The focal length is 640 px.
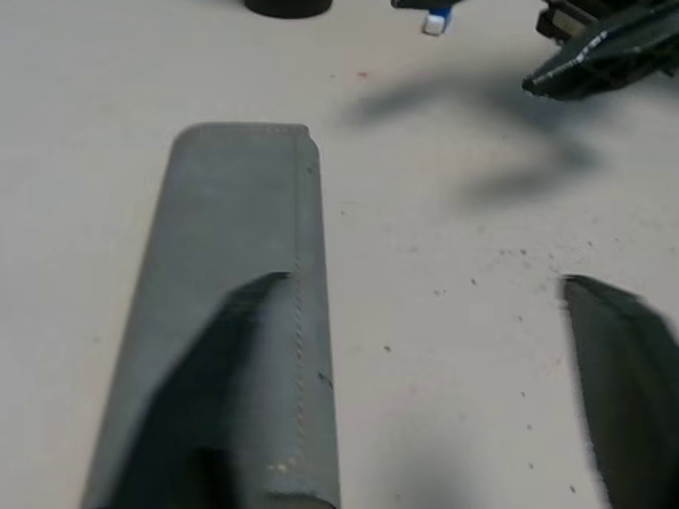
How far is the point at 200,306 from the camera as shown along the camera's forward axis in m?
0.179

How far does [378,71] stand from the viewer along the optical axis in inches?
13.55

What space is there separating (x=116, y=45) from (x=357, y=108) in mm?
145

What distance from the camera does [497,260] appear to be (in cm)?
23.4

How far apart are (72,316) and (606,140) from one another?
248 mm

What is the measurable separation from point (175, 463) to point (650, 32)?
223 mm

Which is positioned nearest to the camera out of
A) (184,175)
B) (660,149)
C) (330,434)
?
(330,434)

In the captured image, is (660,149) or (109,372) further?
(660,149)

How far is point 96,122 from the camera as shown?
29.0cm

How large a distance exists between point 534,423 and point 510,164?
0.446 ft

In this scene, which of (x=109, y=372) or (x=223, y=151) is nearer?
(x=109, y=372)

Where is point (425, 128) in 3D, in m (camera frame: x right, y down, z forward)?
(0.041, -0.061, 0.301)

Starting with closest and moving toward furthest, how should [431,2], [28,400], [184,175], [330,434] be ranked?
[330,434]
[28,400]
[184,175]
[431,2]

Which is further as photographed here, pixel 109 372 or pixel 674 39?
pixel 674 39

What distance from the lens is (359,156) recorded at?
28.0 cm

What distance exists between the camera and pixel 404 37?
379mm

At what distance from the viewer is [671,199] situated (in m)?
0.267

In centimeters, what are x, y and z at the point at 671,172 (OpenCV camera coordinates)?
(15.4, -3.8, 28.3)

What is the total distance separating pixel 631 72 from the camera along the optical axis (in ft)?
0.744

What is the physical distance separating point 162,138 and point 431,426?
0.178m

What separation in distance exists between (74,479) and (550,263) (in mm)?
170

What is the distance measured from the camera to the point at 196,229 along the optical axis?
0.202 meters

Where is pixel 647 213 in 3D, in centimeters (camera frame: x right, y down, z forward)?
(13.0, -1.7, 25.9)
